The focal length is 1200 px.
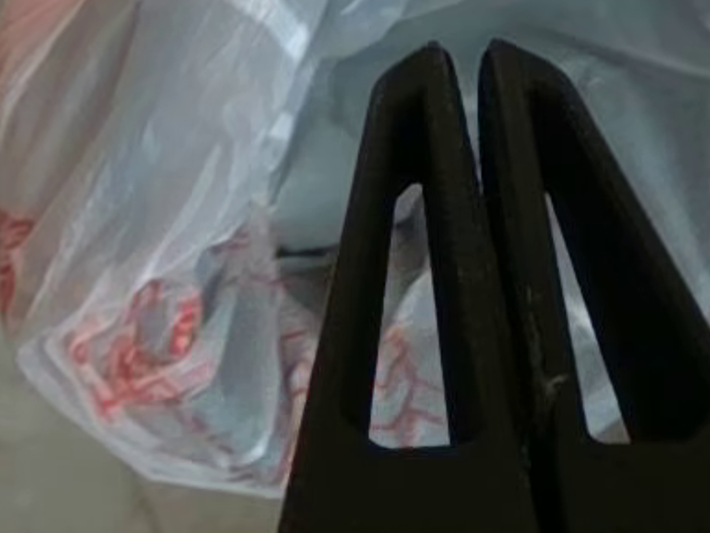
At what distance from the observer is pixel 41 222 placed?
36.9 cm

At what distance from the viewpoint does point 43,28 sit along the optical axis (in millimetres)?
384

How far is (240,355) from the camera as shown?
40.6 centimetres

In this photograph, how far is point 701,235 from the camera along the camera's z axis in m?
0.452

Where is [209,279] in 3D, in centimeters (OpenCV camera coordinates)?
(-4.5, 0.3, 38.2)

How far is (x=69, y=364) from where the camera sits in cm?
36.6

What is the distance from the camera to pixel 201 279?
38.0cm

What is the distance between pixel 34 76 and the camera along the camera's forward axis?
15.02 inches

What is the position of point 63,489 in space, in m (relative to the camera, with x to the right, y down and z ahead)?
(-0.165, 0.125, 0.705)

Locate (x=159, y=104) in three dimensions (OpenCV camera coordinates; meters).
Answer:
(-0.056, -0.047, 0.347)

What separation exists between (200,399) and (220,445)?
0.066ft

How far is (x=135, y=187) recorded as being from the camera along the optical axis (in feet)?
1.149

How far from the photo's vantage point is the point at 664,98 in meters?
0.458
